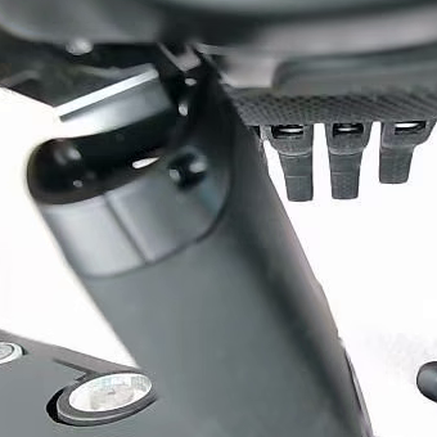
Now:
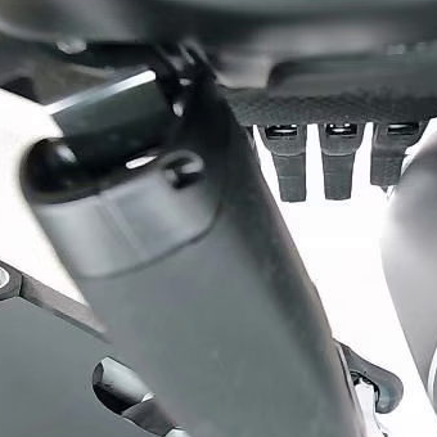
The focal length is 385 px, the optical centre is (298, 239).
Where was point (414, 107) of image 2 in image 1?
on the gripper
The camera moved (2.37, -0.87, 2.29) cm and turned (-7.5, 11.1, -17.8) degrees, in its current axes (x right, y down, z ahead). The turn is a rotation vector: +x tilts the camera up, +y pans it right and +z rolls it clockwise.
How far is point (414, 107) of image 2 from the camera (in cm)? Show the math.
Same point in image 1: it moves with the camera, so can't triangulate
Depth ≈ 8.3 cm
